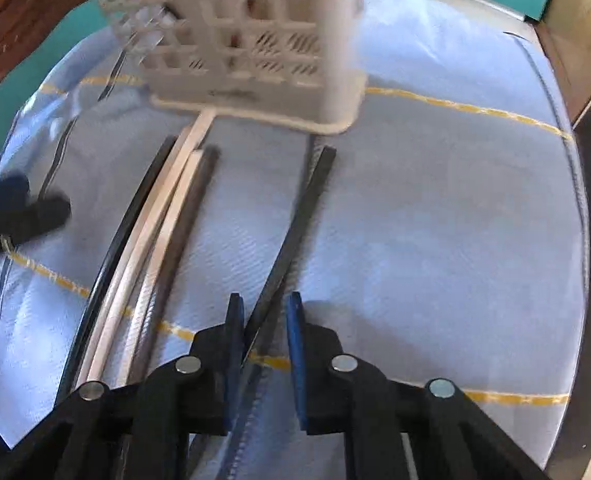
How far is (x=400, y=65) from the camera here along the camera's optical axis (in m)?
0.18

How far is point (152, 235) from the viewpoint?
0.15 meters

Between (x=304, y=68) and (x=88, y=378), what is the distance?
0.18m

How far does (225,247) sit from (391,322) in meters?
0.08

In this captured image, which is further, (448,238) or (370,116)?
(370,116)

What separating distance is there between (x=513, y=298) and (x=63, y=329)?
222 millimetres

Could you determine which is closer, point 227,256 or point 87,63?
point 227,256

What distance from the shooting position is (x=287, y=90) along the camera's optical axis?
143 mm

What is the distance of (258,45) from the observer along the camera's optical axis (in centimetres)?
12.1

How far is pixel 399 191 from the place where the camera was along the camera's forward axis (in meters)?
0.15

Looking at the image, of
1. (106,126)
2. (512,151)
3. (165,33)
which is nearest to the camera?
(165,33)

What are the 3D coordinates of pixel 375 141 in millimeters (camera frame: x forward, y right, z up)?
(158, 42, 51)

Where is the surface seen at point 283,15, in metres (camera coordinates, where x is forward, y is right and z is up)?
(0.102, -0.003, 0.087)

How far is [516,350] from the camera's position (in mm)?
112

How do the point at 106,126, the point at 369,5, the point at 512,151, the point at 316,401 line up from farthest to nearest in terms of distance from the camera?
the point at 369,5 > the point at 106,126 > the point at 512,151 > the point at 316,401

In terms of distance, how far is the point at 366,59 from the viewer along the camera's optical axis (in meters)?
0.18

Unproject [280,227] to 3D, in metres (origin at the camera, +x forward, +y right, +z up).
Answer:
(0.144, -0.007, 0.006)

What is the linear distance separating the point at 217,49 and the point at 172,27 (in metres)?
0.03

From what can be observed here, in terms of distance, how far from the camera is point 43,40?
6.02 inches

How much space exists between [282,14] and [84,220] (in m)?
0.15

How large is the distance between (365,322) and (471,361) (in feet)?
0.17

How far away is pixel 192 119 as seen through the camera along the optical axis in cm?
17.1

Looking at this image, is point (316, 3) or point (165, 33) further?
point (165, 33)
